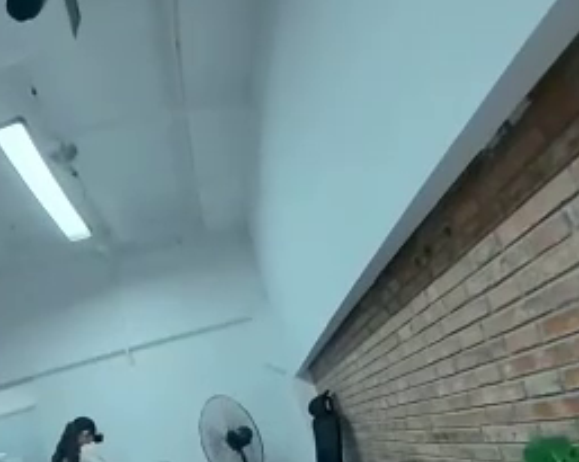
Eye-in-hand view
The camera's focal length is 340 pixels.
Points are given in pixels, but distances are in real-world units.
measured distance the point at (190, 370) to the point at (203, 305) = 0.65 m
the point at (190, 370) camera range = 3.04 m
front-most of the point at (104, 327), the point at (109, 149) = The point at (109, 149)
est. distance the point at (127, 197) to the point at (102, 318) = 1.22 m
